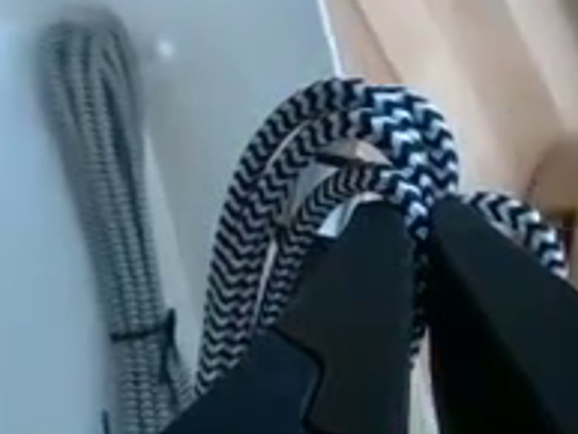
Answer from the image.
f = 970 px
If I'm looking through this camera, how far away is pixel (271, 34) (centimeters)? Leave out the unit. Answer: 23.3
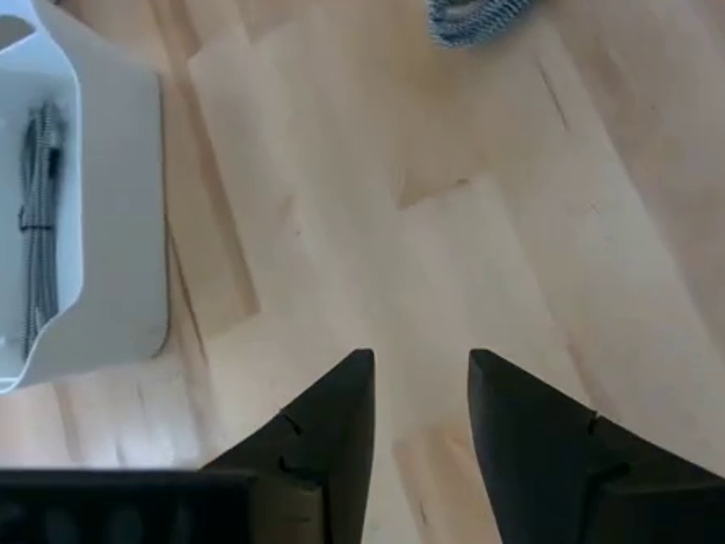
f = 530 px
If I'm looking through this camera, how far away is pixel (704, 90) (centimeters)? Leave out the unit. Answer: 18.5
